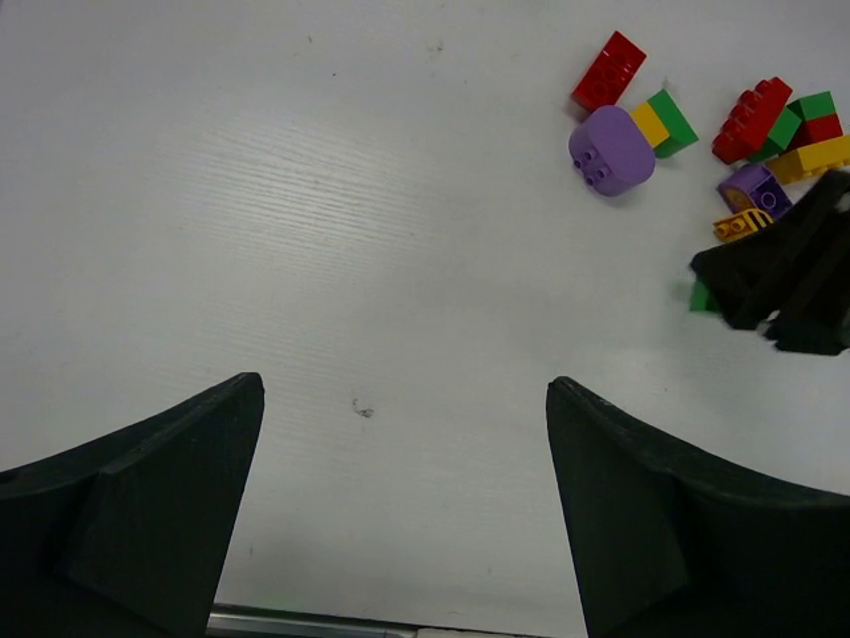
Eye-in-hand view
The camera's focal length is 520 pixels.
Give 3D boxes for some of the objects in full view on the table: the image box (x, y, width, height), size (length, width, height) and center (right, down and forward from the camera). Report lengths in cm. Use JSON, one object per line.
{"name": "purple toy block", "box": [568, 105, 88, 92], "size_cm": [5.9, 4.4, 3.2], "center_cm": [13.5, -12.2, 39.0]}

